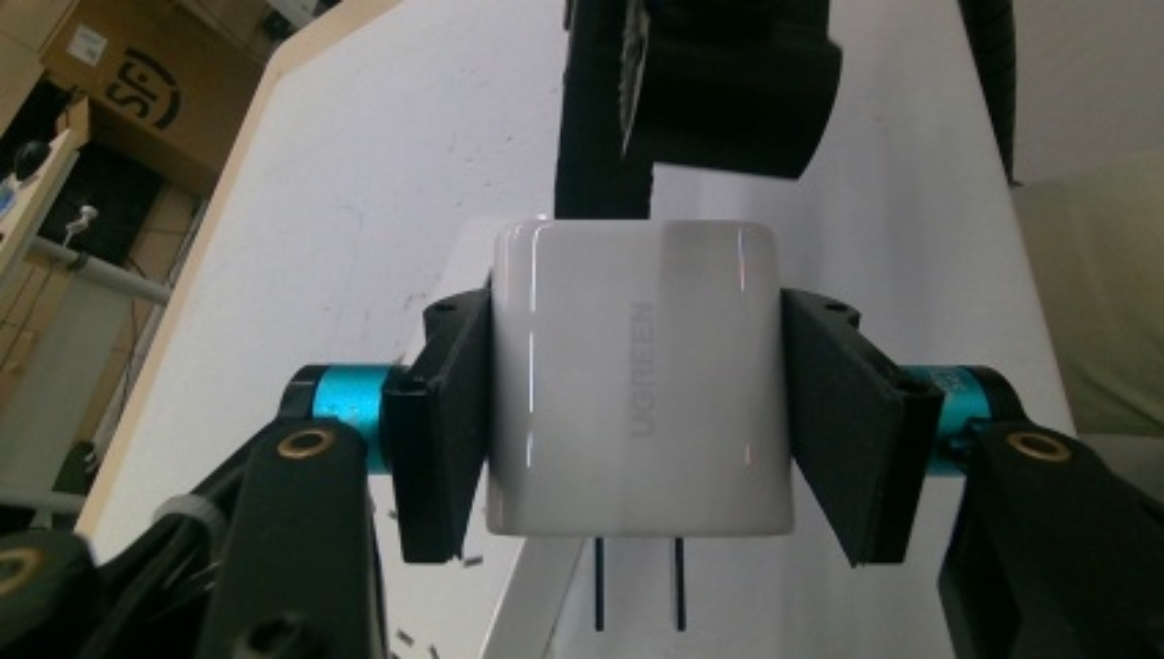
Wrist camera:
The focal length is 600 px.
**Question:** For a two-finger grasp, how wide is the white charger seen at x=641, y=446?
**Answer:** around 4.0 cm

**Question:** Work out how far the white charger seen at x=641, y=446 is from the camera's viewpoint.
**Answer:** around 8.0 cm

